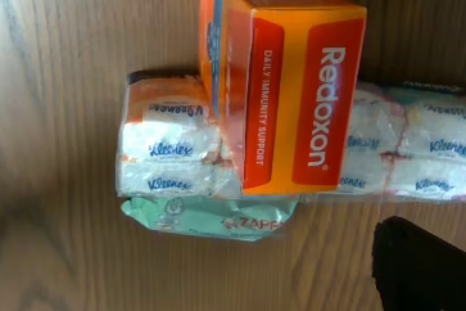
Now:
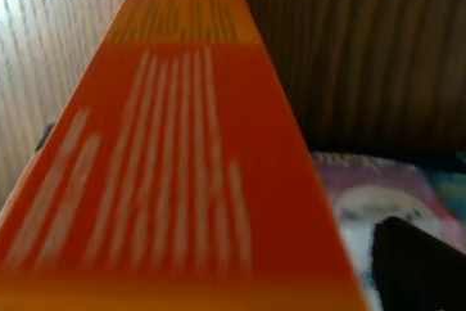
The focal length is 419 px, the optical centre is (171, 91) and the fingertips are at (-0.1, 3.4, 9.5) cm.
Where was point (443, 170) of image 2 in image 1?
[392, 86]
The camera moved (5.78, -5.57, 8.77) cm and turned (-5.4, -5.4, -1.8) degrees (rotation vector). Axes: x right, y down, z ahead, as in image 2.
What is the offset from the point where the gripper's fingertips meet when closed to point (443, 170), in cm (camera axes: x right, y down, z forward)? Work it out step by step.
In image 1: (392, 86)
Lens distortion: small
Corrected for the turn = (392, 86) rotated by (5.4, 5.4, 1.8) degrees = (447, 53)
Parallax in y = 53 − 170 = -117 px
Pixels from centre = 53 − 91 = -38 px
Depth = (focal length × move down − pixels from centre × move ahead) ÷ parallax = (419 × (-5.57) − (-38) × 8.77) ÷ (-117) = (-2333.83 − (-333.26)) ÷ (-117) = -2000.57 ÷ (-117) = 17.1 cm
Right of the camera = (x − centre x) × depth ÷ focal length = (443 − 171) × 17.1 ÷ 419 = 11.1 cm
Down from the camera = (y − centre y) × depth ÷ focal length = (170 − 91) × 17.1 ÷ 419 = 3.2 cm
From the fingertips = (right, down, depth) − fingertips = (11.1, 3.2, 17.1) − (-0.1, 3.4, 9.5) = (11.2, -0.2, 7.6) cm
Between the fingers? no
